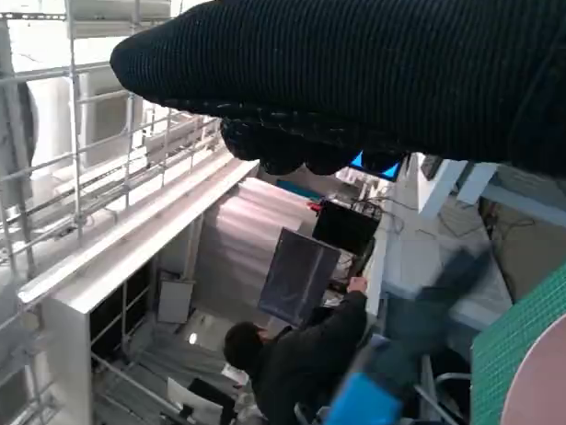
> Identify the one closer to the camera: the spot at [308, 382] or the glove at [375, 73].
the glove at [375, 73]
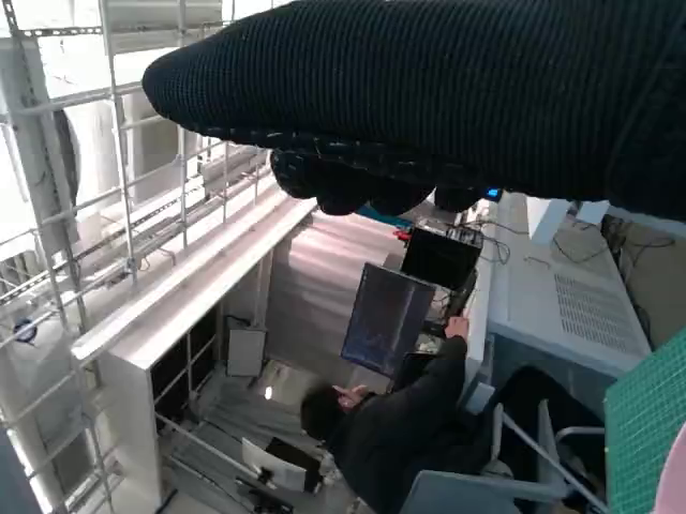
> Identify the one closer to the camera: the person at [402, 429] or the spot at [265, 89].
the spot at [265, 89]
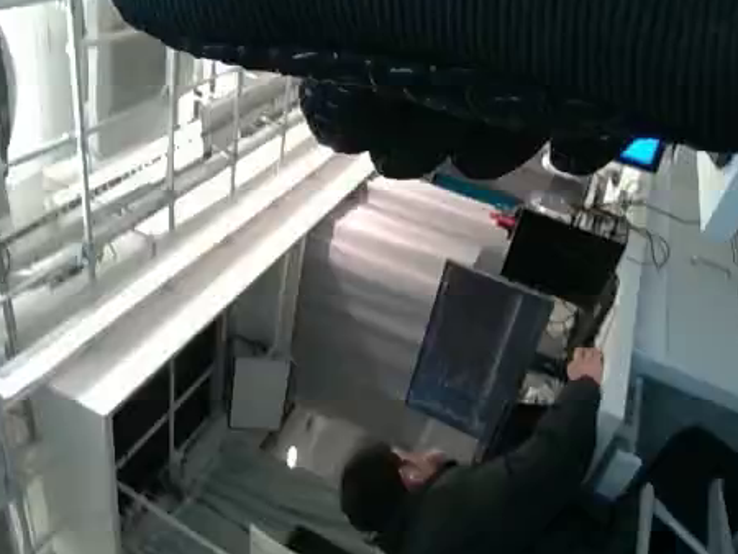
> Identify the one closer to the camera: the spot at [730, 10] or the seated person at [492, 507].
the spot at [730, 10]
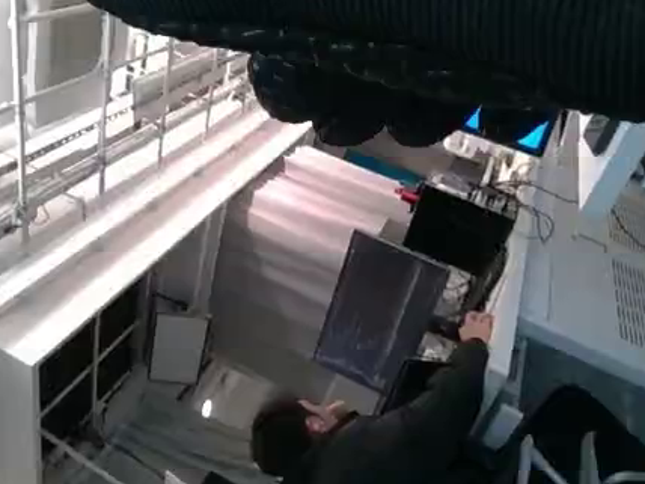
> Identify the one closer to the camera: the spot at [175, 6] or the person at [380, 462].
the spot at [175, 6]
